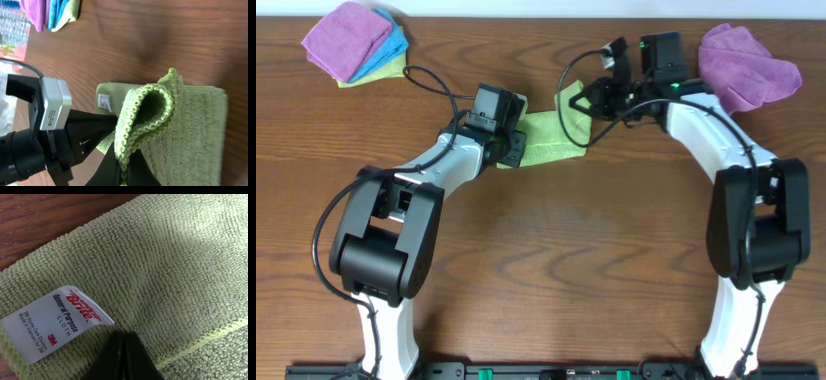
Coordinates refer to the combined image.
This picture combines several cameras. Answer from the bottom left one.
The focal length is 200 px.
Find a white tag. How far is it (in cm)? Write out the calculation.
Pixel: (58, 321)
Edge pixels: (12, 342), (94, 302)
Span in the image = √((94 - 12)² + (342 - 302)²) = 91 px
Real span ≈ 3.9 cm
Depth = focal length · real span / span in the image = 200 · 3.9 / 91 = 8.6 cm
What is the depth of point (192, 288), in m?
0.095
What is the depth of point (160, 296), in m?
0.094
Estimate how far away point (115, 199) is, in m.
0.105
